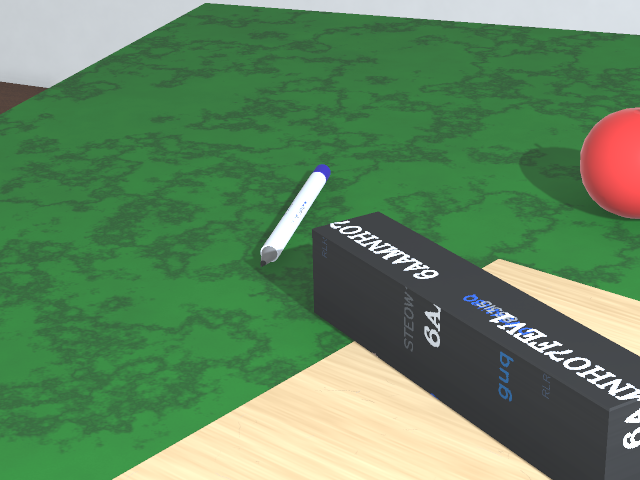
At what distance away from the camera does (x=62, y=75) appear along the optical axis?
3.602m

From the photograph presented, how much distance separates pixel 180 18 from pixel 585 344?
2.553 ft

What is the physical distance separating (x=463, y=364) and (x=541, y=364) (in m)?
0.052

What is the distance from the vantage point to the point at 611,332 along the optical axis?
0.683 m

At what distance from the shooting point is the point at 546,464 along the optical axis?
1.855ft

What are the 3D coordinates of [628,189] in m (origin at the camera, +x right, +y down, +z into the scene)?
(0.174, -0.028, 0.786)

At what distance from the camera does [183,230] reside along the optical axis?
0.815 metres

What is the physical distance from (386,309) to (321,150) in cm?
30.6

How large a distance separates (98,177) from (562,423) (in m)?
0.437

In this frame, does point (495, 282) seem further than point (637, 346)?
No

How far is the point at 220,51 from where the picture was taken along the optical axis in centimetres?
116.7

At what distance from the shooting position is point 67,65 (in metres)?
3.583

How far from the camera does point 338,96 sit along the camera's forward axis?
104.6cm

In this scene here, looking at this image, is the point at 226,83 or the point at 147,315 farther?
the point at 226,83

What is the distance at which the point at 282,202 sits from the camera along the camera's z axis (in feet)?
2.795

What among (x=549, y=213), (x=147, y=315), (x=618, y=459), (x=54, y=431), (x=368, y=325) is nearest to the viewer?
(x=618, y=459)

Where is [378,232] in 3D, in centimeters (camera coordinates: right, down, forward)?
(2.9, -0.4, 68.3)
